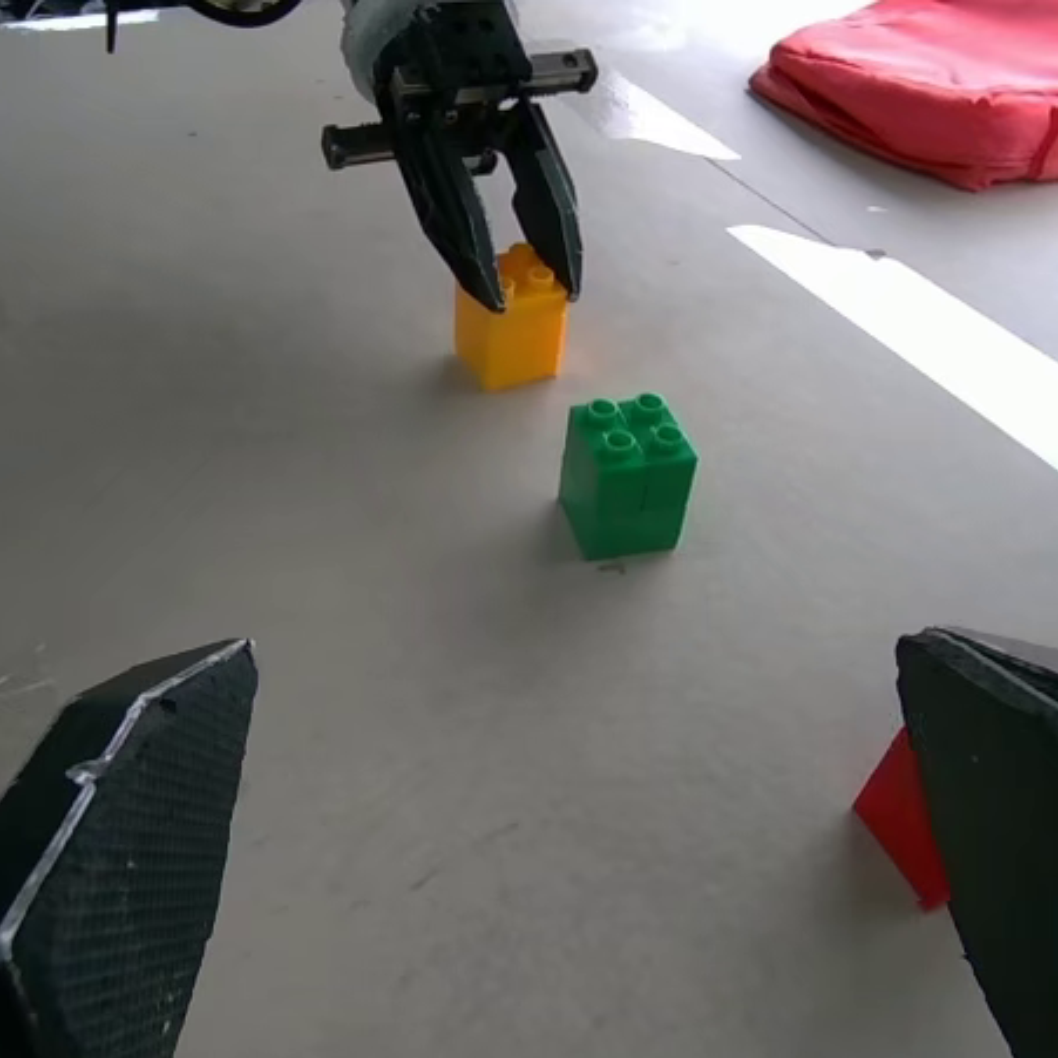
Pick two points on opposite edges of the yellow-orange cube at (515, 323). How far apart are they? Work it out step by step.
Physical span ≈ 4.4 cm
Opposite edges: (464, 360), (564, 289)
Span in the image = √((564 - 464)² + (360 - 289)²) = 123 px
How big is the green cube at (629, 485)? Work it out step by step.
Physical span ≈ 4.5 cm
Opposite edges: (618, 404), (639, 552)
Span in the image = √((639 - 618)² + (552 - 404)²) = 149 px
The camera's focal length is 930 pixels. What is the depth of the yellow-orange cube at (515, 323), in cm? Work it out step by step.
Distance from the camera = focal length · physical span / span in the image = 930 · 4.4 / 123 = 33.3 cm
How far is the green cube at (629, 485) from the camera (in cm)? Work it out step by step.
Distance from the camera = focal length · physical span / span in the image = 930 · 4.5 / 149 = 28.1 cm
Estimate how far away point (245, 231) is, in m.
0.41
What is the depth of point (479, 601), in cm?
26.8
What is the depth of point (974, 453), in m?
0.32
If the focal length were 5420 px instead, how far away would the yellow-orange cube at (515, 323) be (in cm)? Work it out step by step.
Distance from the camera = focal length · physical span / span in the image = 5420 · 4.4 / 123 = 193.9 cm
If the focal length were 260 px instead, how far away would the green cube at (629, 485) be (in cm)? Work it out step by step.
Distance from the camera = focal length · physical span / span in the image = 260 · 4.5 / 149 = 7.9 cm
